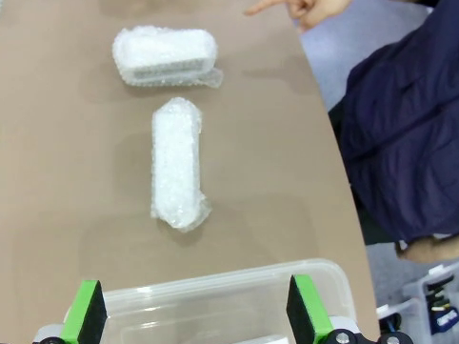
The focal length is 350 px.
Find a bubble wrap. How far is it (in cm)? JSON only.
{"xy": [181, 204], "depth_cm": 41.0}
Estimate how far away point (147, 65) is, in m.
0.481
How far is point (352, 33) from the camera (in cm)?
182.5
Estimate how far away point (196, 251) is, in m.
0.477
